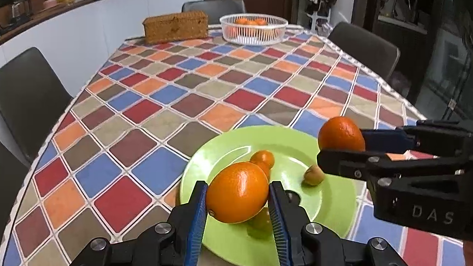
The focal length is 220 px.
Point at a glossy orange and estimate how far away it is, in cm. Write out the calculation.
Pixel: (237, 194)
Edge pixels: (213, 217), (261, 169)
Apparent size = √((261 − 213)² + (217 − 169)²) = 68 px
Physical size ≈ 3.5 cm
Depth = focal length × physical size ÷ apparent size = 220 × 3.5 ÷ 68 = 11.3 cm
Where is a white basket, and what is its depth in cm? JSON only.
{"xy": [245, 35], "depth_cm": 75.7}
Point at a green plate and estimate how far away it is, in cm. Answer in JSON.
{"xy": [329, 203], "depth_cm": 24.6}
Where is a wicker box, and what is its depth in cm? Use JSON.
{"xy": [189, 25], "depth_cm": 76.9}
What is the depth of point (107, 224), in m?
0.225
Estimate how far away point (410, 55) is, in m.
1.843
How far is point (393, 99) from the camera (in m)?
0.481
